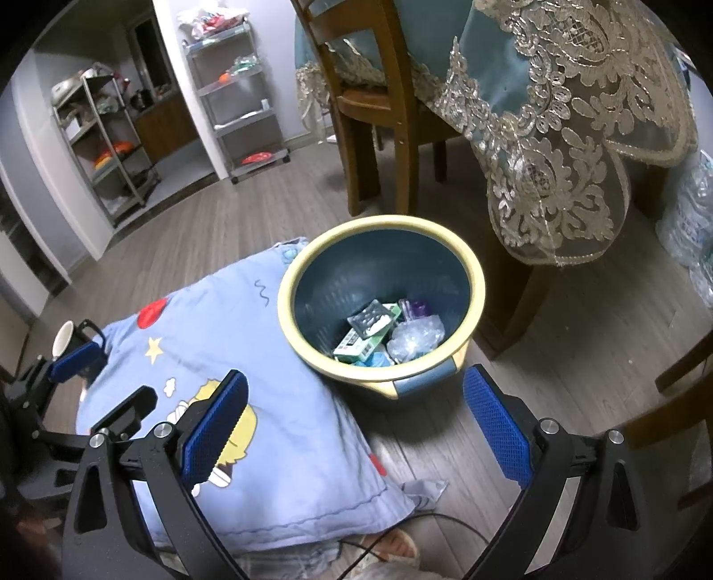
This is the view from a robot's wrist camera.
From this vantage point, how far off is pixel [205, 379]? Tell me briefly. Around 318 millimeters.
farther from camera: pixel [330, 149] or pixel [528, 93]? Answer in a sentence. Pixel [330, 149] is further away.
dist pixel [330, 149] to pixel [528, 93]? Tell me briefly. Around 1333 millimeters, point to point.
Camera distance of pixel [524, 217]? Tell me briefly. About 258 millimeters.
Which is at a greater distance from the camera, pixel [369, 529] or pixel [253, 145]? Answer in a sentence. Pixel [253, 145] is further.
How far off is pixel [524, 217] from pixel [369, 529]? Answer in a sentence. The distance is about 365 millimeters.
I need to know: is pixel [311, 428] over 470 millimeters from the camera? No
